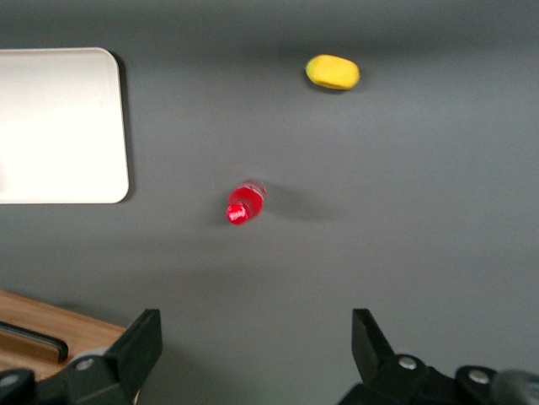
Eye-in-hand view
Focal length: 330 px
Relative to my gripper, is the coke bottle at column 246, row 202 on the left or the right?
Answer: left
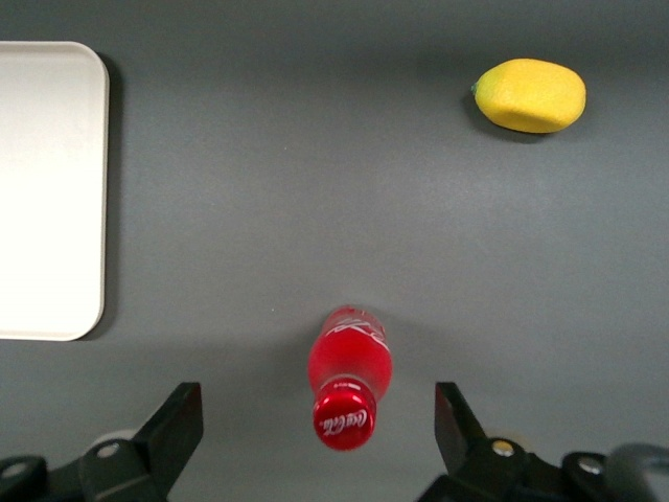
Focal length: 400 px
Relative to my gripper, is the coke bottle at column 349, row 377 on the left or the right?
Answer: right
